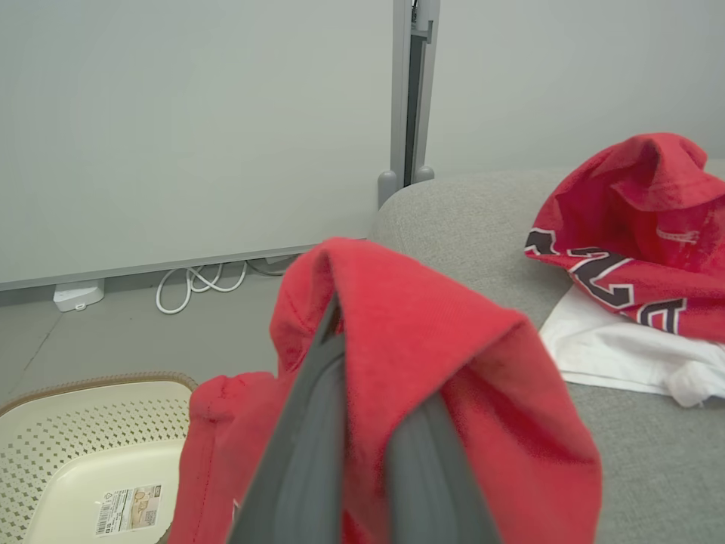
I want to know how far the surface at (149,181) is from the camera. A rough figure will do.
~68 cm
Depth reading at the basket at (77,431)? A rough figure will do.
~52 cm
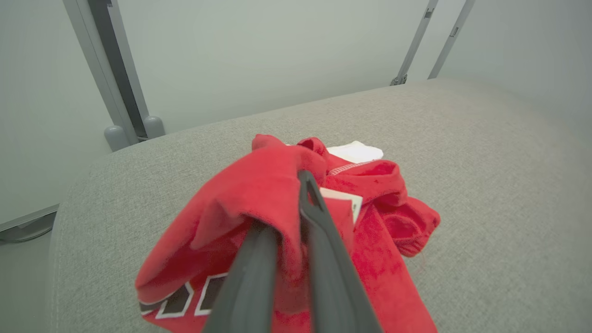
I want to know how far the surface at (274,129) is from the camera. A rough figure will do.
~34 cm
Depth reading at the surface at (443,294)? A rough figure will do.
~18 cm
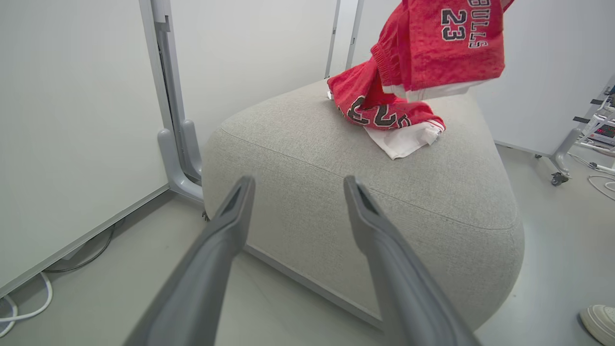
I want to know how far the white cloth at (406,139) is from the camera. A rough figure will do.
~38 cm
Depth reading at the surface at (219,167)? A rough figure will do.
~43 cm
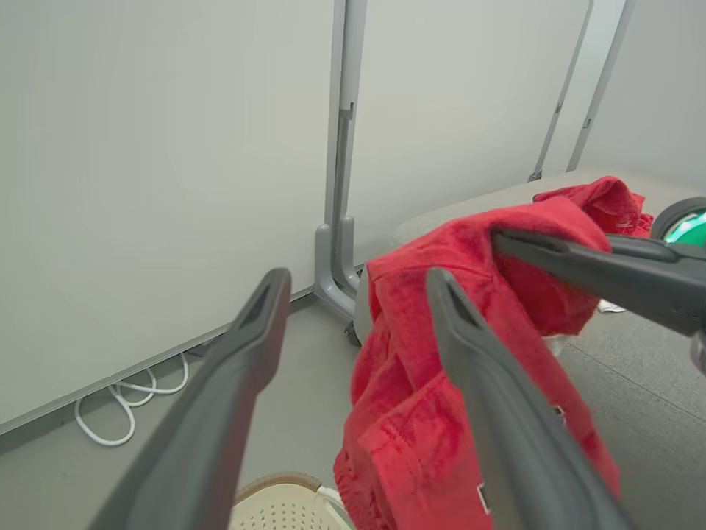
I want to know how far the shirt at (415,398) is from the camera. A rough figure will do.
~16 cm
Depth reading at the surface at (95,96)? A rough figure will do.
~45 cm
